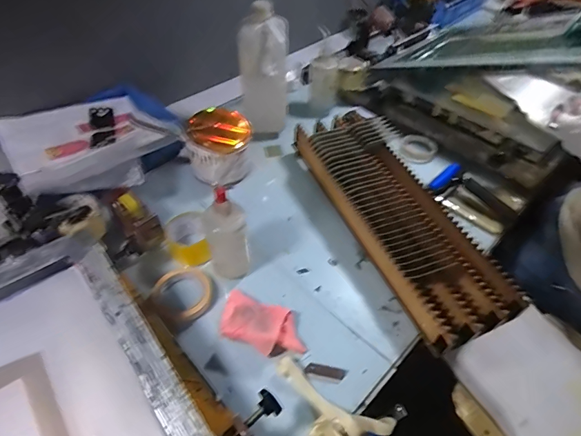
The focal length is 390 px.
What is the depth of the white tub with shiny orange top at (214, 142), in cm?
90.5
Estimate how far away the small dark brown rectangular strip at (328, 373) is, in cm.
60.9
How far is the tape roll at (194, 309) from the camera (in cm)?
68.6
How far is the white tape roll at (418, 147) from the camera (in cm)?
99.2
